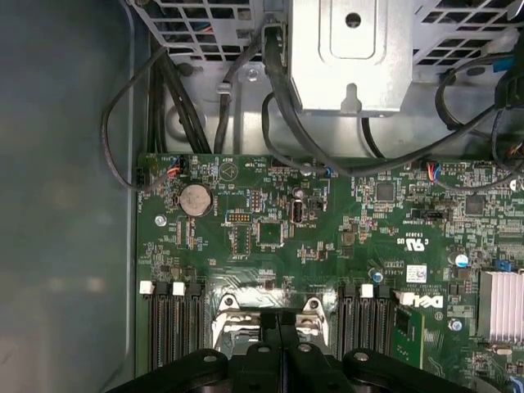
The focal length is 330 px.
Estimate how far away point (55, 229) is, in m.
0.14
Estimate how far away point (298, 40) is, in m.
0.13
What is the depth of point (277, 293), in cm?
21.3
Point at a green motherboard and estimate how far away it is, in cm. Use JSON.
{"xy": [251, 228], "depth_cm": 21.3}
